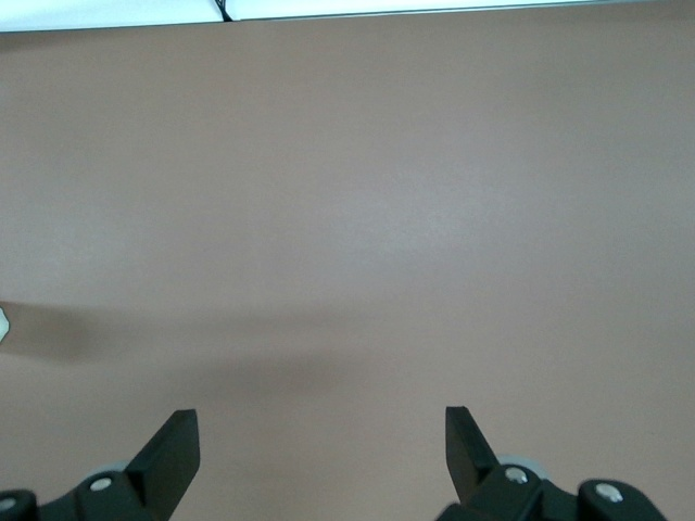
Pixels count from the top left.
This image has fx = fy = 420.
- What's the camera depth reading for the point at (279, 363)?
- 60.9 centimeters
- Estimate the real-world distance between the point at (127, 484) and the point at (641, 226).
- 69.2 centimeters
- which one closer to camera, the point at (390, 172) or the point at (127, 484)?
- the point at (127, 484)
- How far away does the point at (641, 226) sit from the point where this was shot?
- 59.7 centimeters
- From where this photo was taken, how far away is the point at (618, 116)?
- 59.6 centimeters
